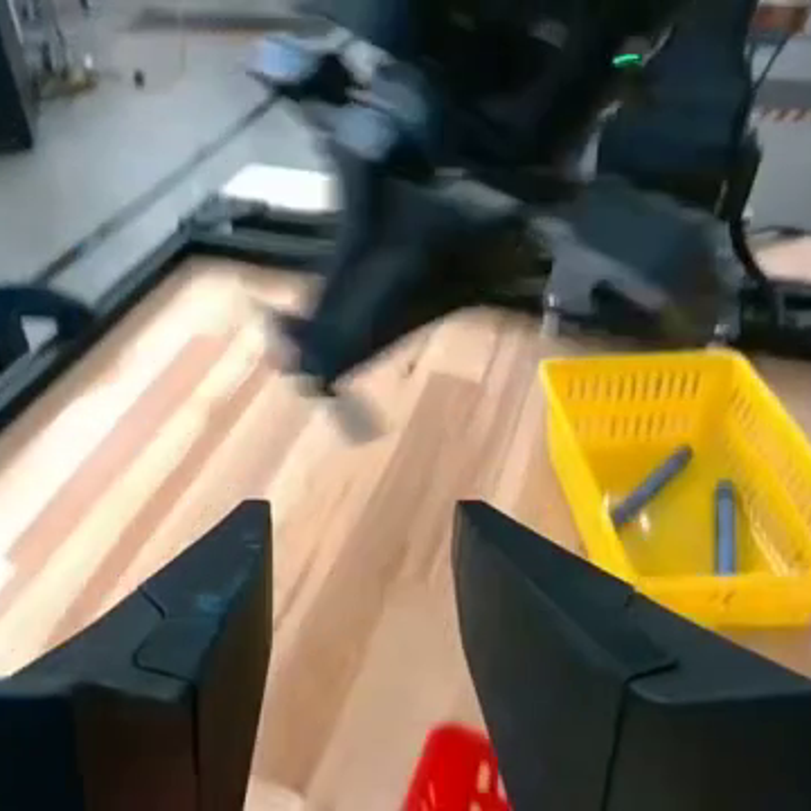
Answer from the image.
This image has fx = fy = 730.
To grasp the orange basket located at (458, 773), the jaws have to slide right.
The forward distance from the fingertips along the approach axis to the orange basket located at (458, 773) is 0.10 m.
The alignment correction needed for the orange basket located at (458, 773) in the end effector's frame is 0.04 m right and 0.15 m down.
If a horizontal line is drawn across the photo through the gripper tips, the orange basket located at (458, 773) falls below it.
